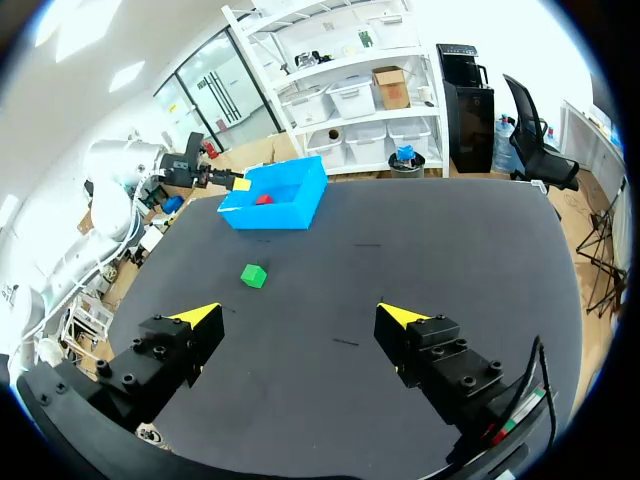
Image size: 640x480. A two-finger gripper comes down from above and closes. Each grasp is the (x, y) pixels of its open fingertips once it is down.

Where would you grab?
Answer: [[253, 296], [258, 262]]

